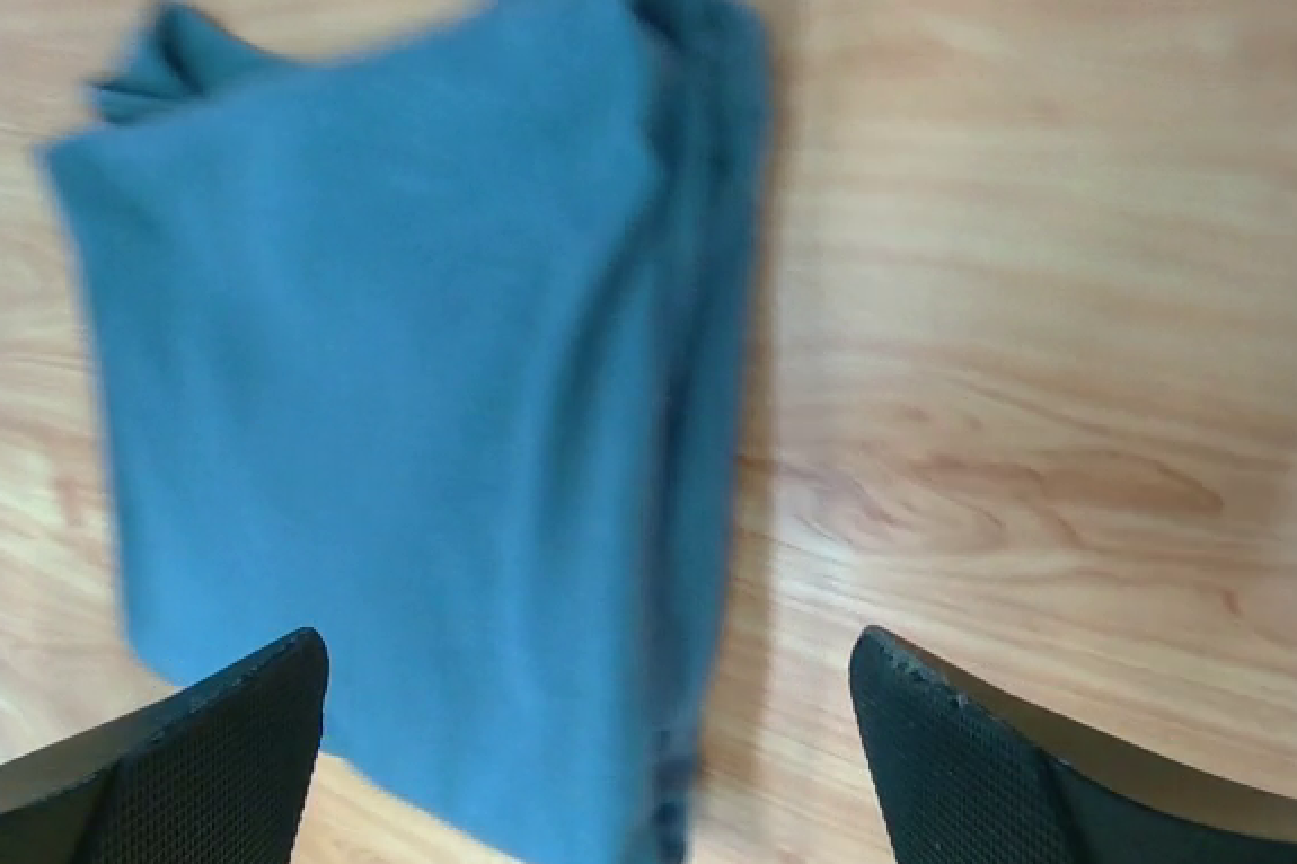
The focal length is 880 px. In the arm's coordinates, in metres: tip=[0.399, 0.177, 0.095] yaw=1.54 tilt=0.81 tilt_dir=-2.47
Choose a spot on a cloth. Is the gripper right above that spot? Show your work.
Cloth: pixel (418, 287)
Spot straight below the gripper: (772, 549)
Error right in the picture ≈ -0.080 m
Error up in the picture ≈ 0.061 m
Picture right, in the arm's axes = (cos(yaw), sin(yaw)) = (cos(1.54), sin(1.54)) = (0.031, 1.000)
Picture up, in the arm's axes = (-sin(yaw), cos(yaw)) = (-1.000, 0.031)
Move = error right * picture right + error up * picture up = -0.080 * (0.031, 1.000) + 0.061 * (-1.000, 0.031) = (-0.063, -0.078) m
New position = tip + move = (0.399, 0.177) + (-0.063, -0.078) = (0.336, 0.099) m
Distance to move = sqrt((-0.063)^2 + (-0.078)^2) = 0.100 m
Lined up (within 0.02 m)? 0.100 >= 0.02, so no
